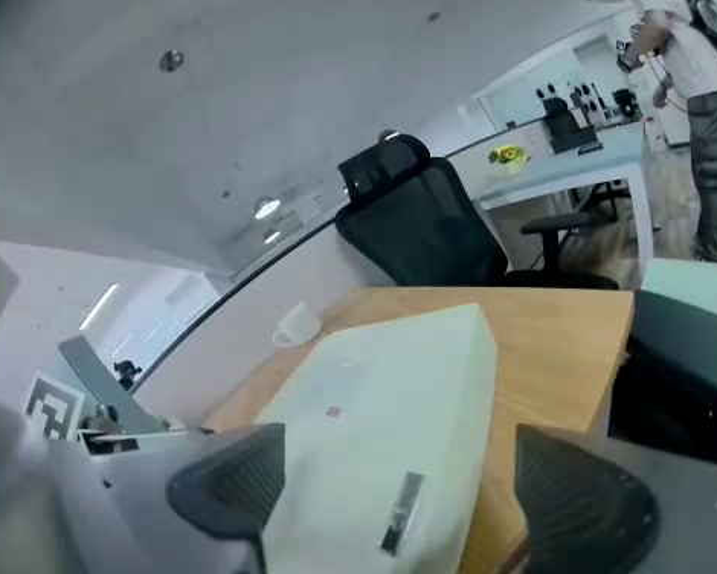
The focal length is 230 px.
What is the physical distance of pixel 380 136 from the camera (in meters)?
4.610

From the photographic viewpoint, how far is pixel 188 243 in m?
3.705

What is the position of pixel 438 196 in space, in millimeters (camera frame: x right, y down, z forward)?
(281, -336, 784)

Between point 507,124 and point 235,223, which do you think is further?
point 235,223

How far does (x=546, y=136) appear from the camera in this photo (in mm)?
1343

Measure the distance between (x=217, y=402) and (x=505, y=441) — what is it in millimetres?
870

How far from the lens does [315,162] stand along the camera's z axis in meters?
4.988

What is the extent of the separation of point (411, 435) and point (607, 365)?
0.154 meters

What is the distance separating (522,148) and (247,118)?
149.52 inches

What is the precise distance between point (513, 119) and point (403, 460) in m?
5.588

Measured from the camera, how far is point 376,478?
0.282ft

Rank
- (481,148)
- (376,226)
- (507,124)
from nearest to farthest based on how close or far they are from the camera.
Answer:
1. (376,226)
2. (481,148)
3. (507,124)

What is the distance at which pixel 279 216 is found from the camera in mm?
6040

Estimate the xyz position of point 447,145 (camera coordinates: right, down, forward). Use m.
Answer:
(1.740, -2.982, 4.221)

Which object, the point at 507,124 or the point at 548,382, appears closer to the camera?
the point at 548,382

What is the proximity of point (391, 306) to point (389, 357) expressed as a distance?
0.312 metres

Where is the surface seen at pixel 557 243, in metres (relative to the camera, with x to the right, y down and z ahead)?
(0.646, -0.163, 0.592)

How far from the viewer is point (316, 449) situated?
4.51 inches

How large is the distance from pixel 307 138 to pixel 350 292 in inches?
180.72

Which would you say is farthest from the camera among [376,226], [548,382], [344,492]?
[376,226]

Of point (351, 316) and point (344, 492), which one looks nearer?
point (344, 492)

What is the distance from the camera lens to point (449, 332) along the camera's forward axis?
17.0cm

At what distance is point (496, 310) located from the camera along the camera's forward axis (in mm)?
239
